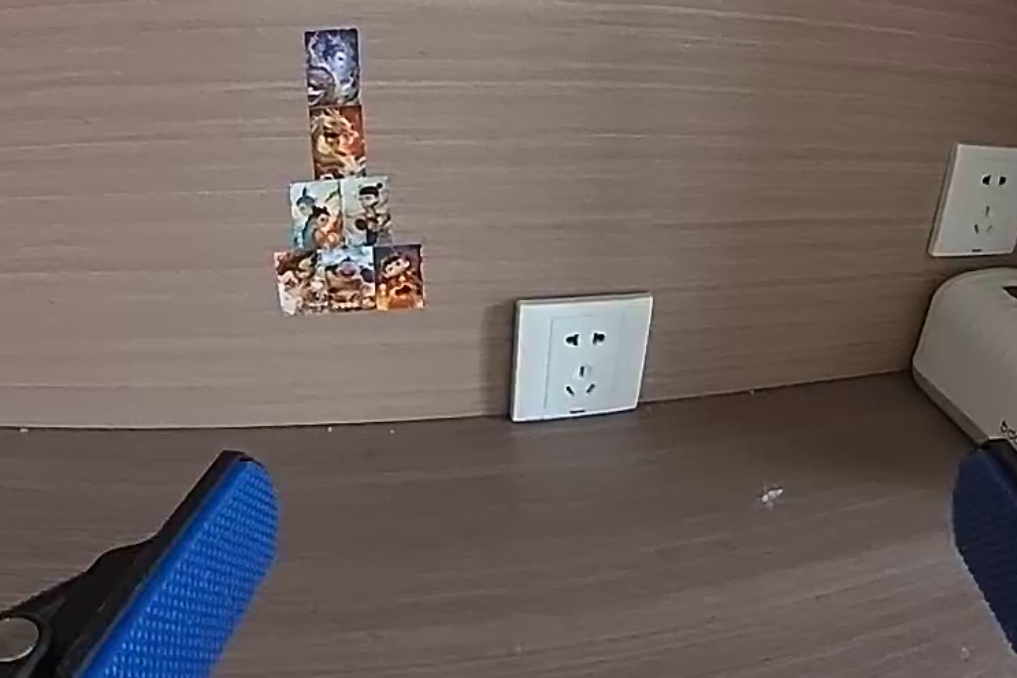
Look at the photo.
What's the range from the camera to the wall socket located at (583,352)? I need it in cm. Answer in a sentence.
In camera coordinates, the wall socket located at (583,352) has a depth of 51.0 cm.
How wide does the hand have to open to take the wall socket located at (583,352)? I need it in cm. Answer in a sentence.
To grasp the wall socket located at (583,352), the gripper must open about 8.2 cm.
